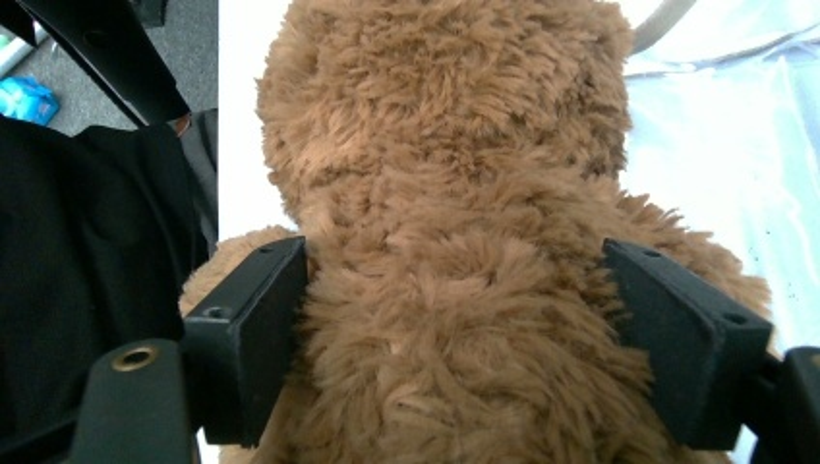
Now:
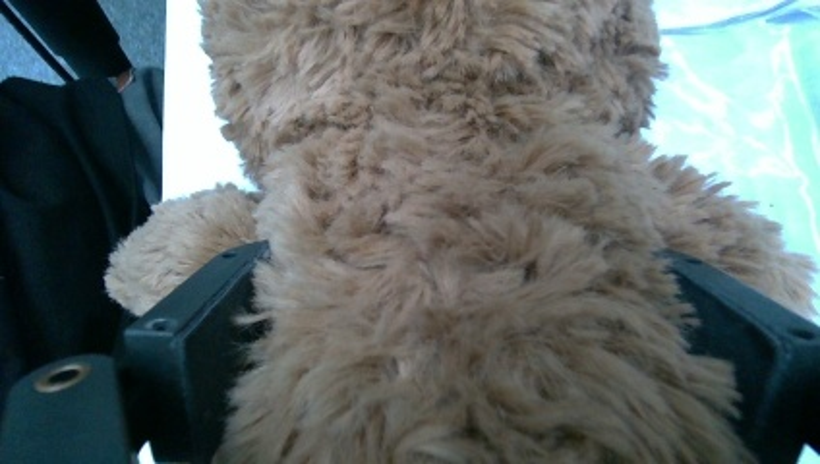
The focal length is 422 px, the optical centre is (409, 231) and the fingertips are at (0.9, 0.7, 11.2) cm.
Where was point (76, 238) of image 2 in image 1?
[149, 271]
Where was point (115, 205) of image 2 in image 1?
[178, 241]
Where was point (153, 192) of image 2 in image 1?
[210, 228]
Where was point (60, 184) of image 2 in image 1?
[135, 225]
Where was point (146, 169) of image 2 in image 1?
[201, 205]
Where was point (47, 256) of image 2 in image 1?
[128, 287]
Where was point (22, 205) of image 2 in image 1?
[106, 246]
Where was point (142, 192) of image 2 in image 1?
[199, 227]
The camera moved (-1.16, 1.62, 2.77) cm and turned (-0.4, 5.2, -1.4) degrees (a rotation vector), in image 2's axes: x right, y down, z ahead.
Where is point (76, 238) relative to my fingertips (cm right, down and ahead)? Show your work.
In image 1: (149, 271)
Lens distortion: small
Without the rotation = (149, 271) rotated by (0.4, -5.2, 1.4) degrees = (92, 263)
Parallax in y = 263 - 238 = 25 px
Pixels from centre = 263 - 231 = 32 px
Depth = (focal length * move down - pixels from centre * move ahead) / parallax = (422 * 1.62 - 32 * 2.77) / 25 = (683.64 - 88.64) / 25 = 595 / 25 = 23.8 cm
Right of the camera: about -19.0 cm
Down from the camera: about 0.4 cm
Offset = (right, down, depth) - fingertips = (-19.0, 0.4, 23.8) - (0.9, 0.7, 11.2) = (-19.9, -0.3, 12.6) cm
Would the fingertips close on that exact spot? no
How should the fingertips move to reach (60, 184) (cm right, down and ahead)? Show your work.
In image 1: (135, 225)
Lens distortion: small
Without the rotation = (135, 225) rotated by (0.4, -5.2, 1.4) degrees = (77, 214)
Parallax in y = 214 - 184 = 30 px
Pixels from centre = 214 - 231 = -17 px
Depth = (focal length * move down - pixels from centre * move ahead) / parallax = (422 * 1.62 - (-17) * 2.77) / 30 = (683.64 - (-47.09)) / 30 = 730.73 / 30 = 24.4 cm
Right of the camera: about -20.4 cm
Down from the camera: about -2.8 cm
Offset = (right, down, depth) - fingertips = (-20.4, -2.8, 24.4) - (0.9, 0.7, 11.2) = (-21.3, -3.5, 13.2) cm
Would the fingertips close on that exact spot? no
